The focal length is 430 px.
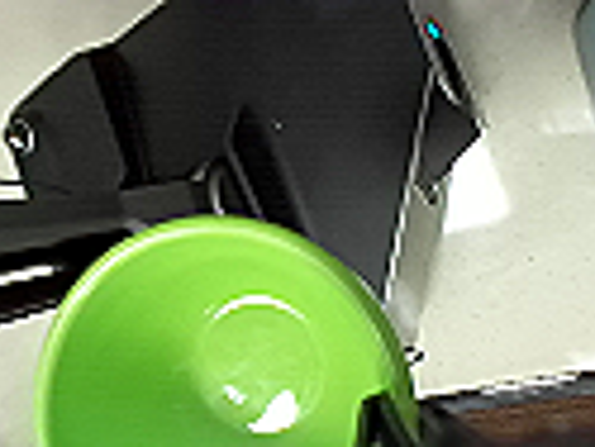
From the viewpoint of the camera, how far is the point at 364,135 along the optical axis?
0.44 meters

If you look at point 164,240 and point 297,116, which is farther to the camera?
point 297,116

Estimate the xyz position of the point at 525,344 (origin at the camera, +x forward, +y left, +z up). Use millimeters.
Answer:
(696, -385, -205)

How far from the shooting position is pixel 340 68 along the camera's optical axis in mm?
441

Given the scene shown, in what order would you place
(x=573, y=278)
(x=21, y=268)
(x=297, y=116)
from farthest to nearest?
(x=573, y=278) → (x=297, y=116) → (x=21, y=268)

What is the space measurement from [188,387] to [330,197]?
0.994 feet

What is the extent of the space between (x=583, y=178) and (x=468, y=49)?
0.26 m

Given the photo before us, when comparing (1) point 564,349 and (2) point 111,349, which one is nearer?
(2) point 111,349

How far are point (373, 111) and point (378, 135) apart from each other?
24 millimetres

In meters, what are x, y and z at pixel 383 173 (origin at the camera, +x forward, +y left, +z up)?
(0.431, -0.087, 0.051)

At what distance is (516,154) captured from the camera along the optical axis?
64.6 cm

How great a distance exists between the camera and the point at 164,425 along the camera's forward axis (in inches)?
6.91

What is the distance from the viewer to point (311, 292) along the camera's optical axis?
6.77 inches

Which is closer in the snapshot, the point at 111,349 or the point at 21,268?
the point at 111,349

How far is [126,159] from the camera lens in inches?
23.93

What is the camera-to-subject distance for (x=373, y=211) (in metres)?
0.44

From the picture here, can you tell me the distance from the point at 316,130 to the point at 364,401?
34.8 cm

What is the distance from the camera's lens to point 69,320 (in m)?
0.16

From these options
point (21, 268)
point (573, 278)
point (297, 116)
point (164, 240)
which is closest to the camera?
point (164, 240)

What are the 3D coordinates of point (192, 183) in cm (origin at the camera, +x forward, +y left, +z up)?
(43.7, 10.3, 4.0)

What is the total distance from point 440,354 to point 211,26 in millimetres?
642

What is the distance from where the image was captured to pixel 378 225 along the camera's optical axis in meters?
0.44

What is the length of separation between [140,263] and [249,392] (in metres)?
0.07
